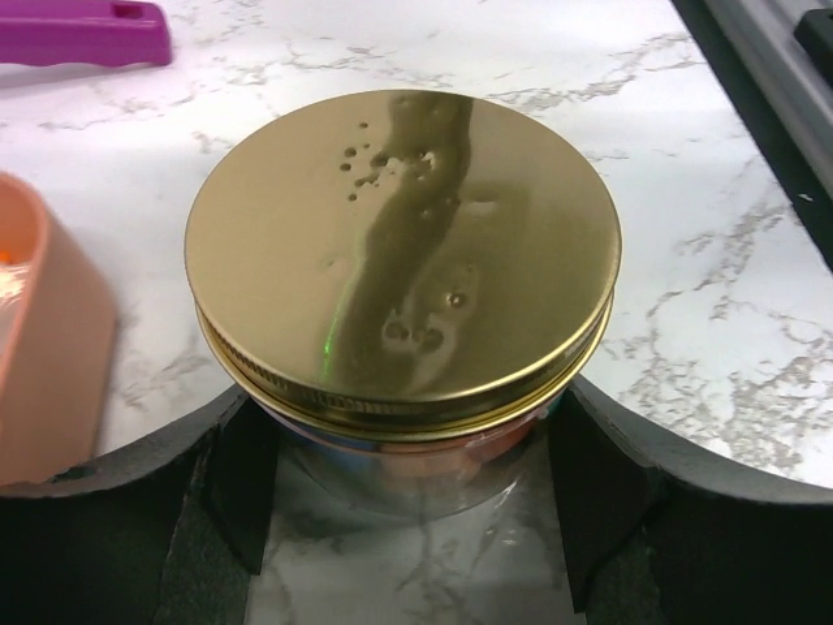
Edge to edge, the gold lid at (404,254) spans 7.7 centimetres.
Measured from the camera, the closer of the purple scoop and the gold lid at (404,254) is the gold lid.
